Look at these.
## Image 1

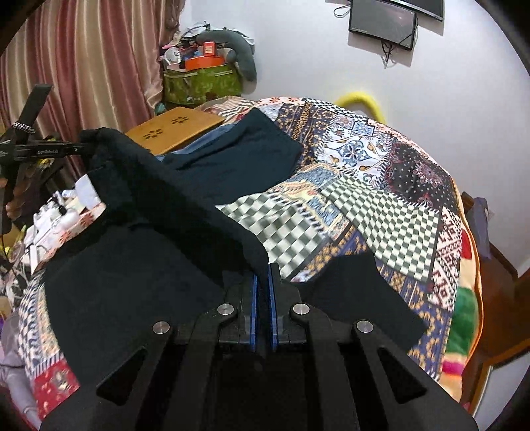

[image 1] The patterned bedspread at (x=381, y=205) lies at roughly 15.0 in from the camera.
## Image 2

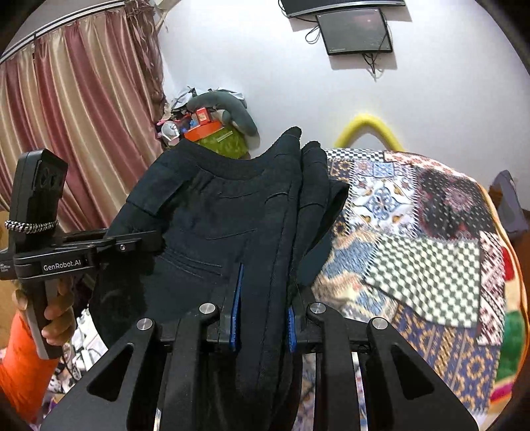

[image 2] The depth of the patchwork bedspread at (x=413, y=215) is 15.4 in.
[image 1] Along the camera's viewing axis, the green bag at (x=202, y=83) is 46.8 in out.
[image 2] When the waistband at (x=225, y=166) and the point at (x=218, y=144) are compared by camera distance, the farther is the point at (x=218, y=144).
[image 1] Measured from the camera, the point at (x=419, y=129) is 35.9 in away.
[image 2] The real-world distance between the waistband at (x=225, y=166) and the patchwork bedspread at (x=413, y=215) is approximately 17.8 in.
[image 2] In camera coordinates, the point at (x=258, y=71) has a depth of 46.7 in.
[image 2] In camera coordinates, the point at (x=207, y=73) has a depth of 54.1 in.
